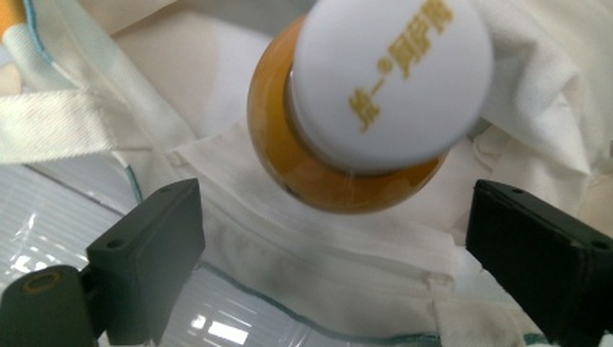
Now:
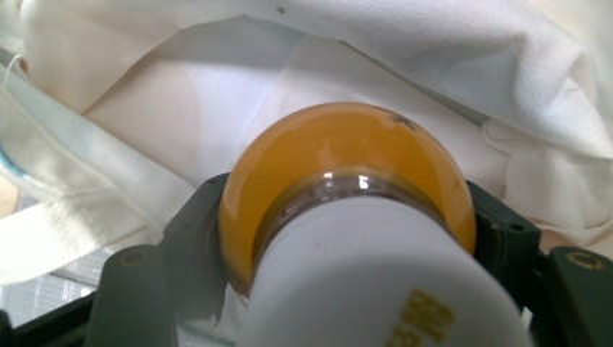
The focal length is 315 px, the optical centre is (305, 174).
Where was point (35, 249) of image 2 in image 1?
[48, 133]
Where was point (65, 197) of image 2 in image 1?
[89, 93]
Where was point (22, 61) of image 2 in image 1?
out of view
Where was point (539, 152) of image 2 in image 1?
[522, 161]
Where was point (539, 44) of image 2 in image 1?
[545, 54]
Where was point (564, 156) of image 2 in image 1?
[544, 167]
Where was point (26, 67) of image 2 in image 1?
out of view
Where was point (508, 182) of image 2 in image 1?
hidden
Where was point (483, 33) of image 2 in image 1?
[500, 35]
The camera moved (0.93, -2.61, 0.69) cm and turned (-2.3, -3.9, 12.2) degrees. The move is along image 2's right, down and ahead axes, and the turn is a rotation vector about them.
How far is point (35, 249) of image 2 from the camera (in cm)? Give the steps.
Match in image 1: (48, 133)
Lens distortion: small
With the camera's turn undone = (48, 133) rotated by (2.3, 3.9, -12.2) degrees = (77, 173)
Disparity in y = 173 − 249 = -76 px
Pixels from centre = 173 − 174 = -1 px
Depth = (focal length × move down − pixels from centre × move ahead) ÷ disparity = (315 × (-2.61) − (-1) × 0.69) ÷ (-76) = (-822.15 − (-0.69)) ÷ (-76) = -821.46 ÷ (-76) = 10.8 cm
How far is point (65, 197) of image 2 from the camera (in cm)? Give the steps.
Match in image 1: (89, 93)
Lens distortion: small
With the camera's turn undone = (89, 93) rotated by (2.3, 3.9, -12.2) degrees = (105, 127)
Disparity in y = 127 − 197 = -70 px
Pixels from centre = 127 − 174 = -47 px
Depth = (focal length × move down − pixels from centre × move ahead) ÷ disparity = (315 × (-2.61) − (-47) × 0.69) ÷ (-70) = (-822.15 − (-32.43)) ÷ (-70) = -789.72 ÷ (-70) = 11.3 cm
